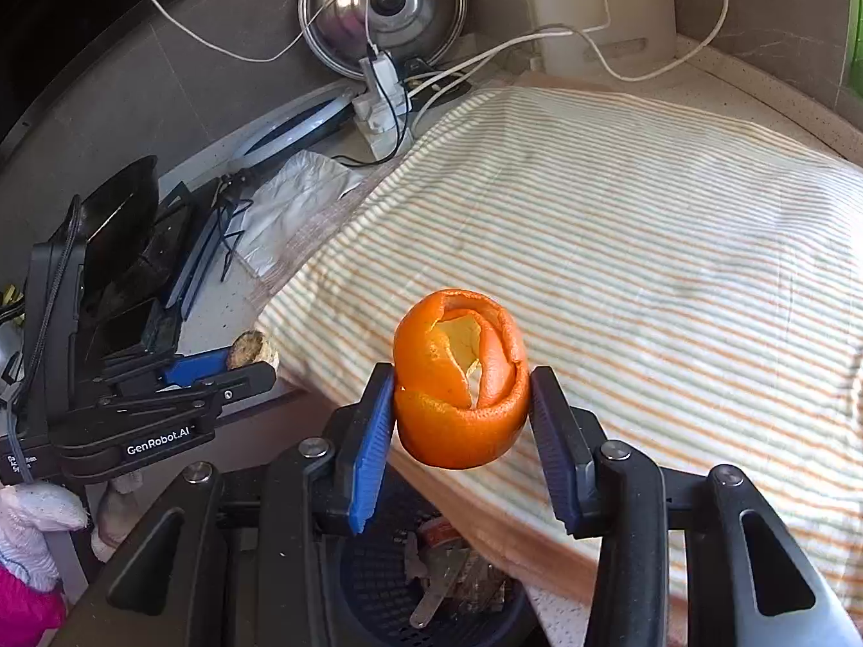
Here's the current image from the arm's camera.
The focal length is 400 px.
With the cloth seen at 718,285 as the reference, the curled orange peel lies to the left in the picture.
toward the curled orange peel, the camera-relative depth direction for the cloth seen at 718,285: closer
